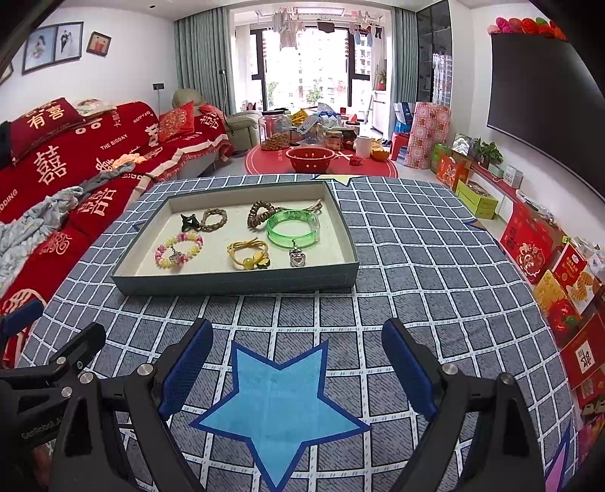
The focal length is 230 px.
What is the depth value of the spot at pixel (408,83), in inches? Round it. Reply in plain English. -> The estimated depth of the spot at pixel (408,83) from the camera is 89 inches.
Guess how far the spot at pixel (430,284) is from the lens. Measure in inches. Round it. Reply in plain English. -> The spot at pixel (430,284) has a depth from the camera of 9 inches.
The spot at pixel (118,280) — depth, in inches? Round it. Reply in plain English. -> The distance from the camera to the spot at pixel (118,280) is 9 inches.
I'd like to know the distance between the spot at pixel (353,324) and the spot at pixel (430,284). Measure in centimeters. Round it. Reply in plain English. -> A string stretched from the spot at pixel (353,324) to the spot at pixel (430,284) would measure 11 centimeters.
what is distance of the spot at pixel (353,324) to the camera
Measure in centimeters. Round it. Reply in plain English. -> Relative to the camera, the spot at pixel (353,324) sits at a depth of 21 centimeters.
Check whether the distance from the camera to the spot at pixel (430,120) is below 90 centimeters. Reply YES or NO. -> NO
